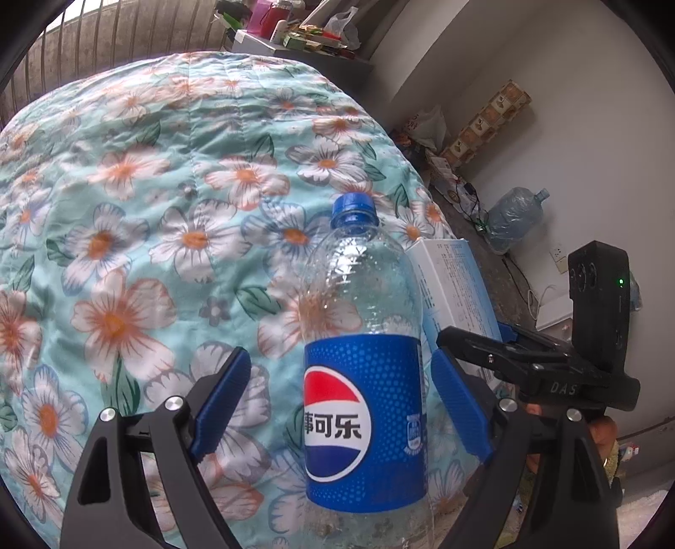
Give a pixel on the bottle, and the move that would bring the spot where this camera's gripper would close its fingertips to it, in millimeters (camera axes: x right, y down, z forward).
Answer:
(362, 380), offset (10, 4, -31)

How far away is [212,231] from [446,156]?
5.110 feet

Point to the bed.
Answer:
(127, 178)

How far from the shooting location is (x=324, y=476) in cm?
8.9

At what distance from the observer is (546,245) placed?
4.062 feet

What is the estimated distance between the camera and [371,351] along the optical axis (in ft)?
0.341

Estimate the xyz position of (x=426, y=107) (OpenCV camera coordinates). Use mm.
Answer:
(512, -1023, 1183)

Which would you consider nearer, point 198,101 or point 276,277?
point 276,277

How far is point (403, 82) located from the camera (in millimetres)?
944

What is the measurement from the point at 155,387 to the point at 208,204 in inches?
4.84

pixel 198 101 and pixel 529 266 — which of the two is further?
pixel 529 266

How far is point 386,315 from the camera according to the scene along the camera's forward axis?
0.119 meters

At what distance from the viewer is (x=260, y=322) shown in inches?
5.64

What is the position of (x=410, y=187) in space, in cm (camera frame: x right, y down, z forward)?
(7.7, -10.4, 25.5)

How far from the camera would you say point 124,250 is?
11.9 cm

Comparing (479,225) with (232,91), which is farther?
(479,225)

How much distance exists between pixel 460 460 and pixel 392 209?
0.766ft

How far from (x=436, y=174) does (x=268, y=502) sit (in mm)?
1465

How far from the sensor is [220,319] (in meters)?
0.133
